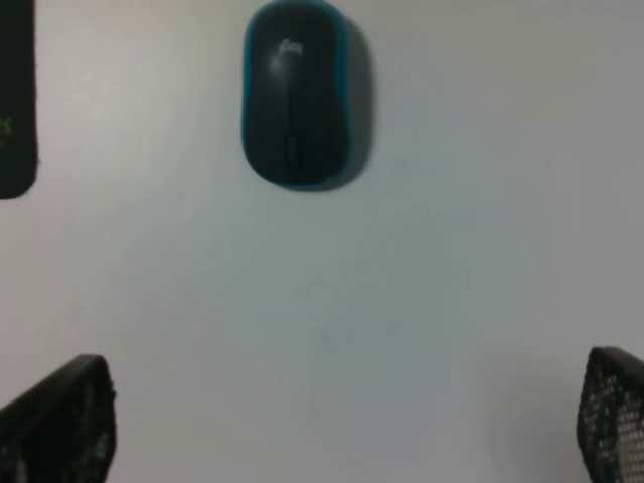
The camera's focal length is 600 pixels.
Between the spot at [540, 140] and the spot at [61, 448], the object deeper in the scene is the spot at [540, 140].
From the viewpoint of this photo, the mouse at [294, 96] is 293 mm away.
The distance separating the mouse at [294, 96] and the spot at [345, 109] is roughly 28 mm.
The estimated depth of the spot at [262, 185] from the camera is 335 mm.
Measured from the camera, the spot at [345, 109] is 304 mm away.
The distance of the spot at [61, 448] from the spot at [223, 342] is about 242 mm.
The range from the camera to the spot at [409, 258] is 327 mm.
